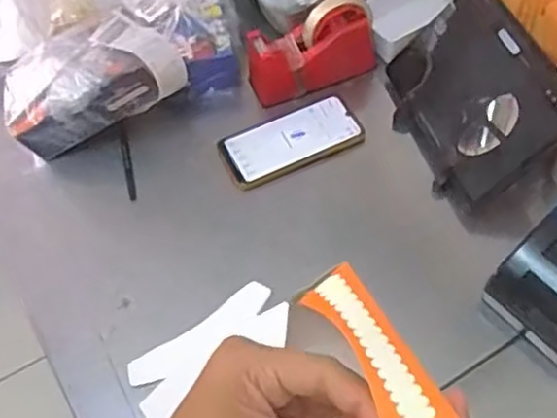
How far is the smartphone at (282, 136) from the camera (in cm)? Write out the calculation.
Opposite edges: (228, 168), (354, 115)
True size across the line of sight ≈ 16.8 cm
Size in the image = √((354 - 228)² + (168 - 115)²) = 137 px
Focal length ≈ 690 px
Depth = focal length · true size / size in the image = 690 · 16.8 / 137 = 84.6 cm
